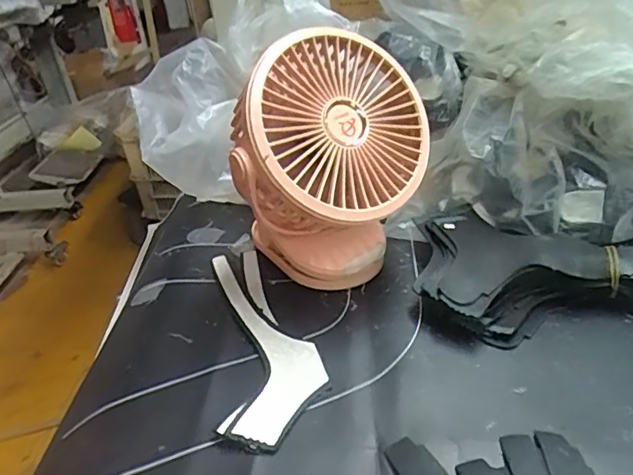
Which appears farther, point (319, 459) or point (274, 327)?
point (274, 327)

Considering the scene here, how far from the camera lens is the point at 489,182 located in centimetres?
40.6

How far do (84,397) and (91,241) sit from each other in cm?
178.0

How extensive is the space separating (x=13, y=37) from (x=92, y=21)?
0.979ft

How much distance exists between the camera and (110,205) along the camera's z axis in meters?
2.016

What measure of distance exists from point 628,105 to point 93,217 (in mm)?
1958

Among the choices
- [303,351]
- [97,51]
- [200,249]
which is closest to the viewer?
[303,351]

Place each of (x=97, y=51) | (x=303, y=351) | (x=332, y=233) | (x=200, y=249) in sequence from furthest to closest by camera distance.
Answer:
(x=97, y=51) > (x=200, y=249) > (x=332, y=233) > (x=303, y=351)

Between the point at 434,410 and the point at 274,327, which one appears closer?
the point at 434,410

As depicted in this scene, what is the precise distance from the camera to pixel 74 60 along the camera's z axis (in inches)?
88.65

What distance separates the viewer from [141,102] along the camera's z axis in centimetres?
49.6

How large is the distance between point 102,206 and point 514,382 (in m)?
1.973

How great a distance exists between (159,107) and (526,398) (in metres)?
0.392

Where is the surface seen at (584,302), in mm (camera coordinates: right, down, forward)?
(174, 42, 348)

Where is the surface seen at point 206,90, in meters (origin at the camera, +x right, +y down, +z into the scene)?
(-0.099, -0.132, 0.483)

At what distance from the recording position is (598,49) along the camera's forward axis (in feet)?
1.182

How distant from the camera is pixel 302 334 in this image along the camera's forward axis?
0.345 m

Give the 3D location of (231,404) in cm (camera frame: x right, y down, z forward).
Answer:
(-4.9, 9.5, 30.4)

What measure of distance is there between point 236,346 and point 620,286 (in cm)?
24.9

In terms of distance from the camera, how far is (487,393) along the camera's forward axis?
0.981ft

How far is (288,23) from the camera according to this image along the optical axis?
0.467 m

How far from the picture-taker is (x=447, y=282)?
1.131 feet

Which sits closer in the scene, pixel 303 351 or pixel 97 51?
pixel 303 351
